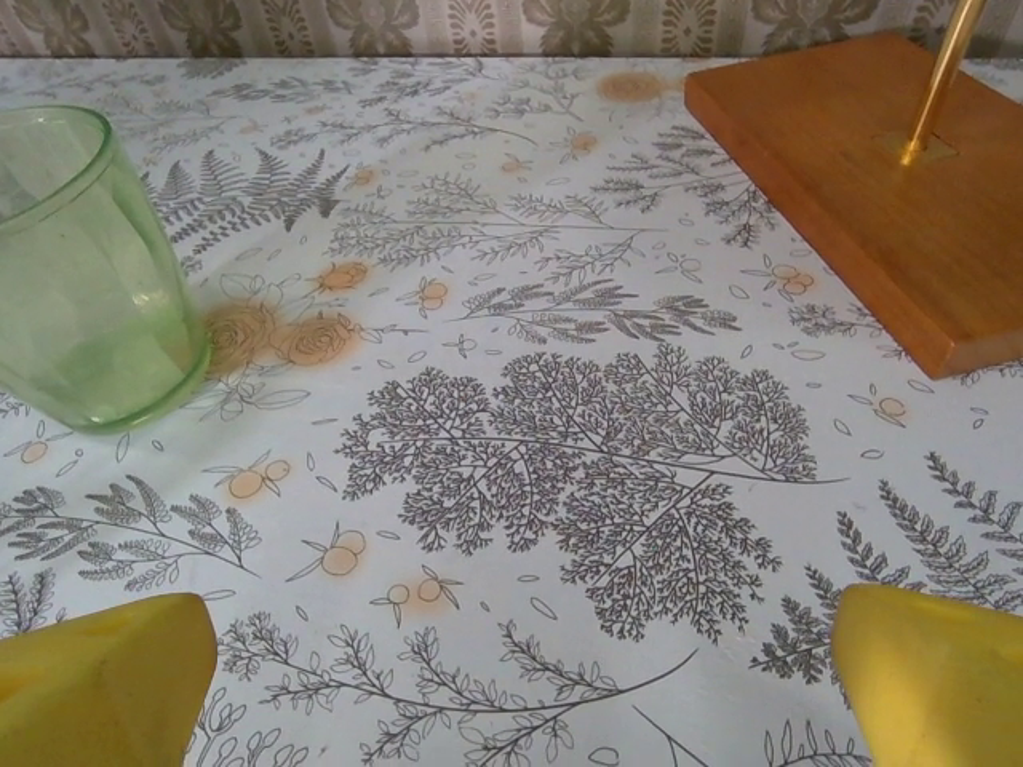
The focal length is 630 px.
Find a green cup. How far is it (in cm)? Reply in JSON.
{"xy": [80, 272], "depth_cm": 18.3}
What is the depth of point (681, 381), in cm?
22.1
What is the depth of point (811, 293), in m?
0.24
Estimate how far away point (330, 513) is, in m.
0.20
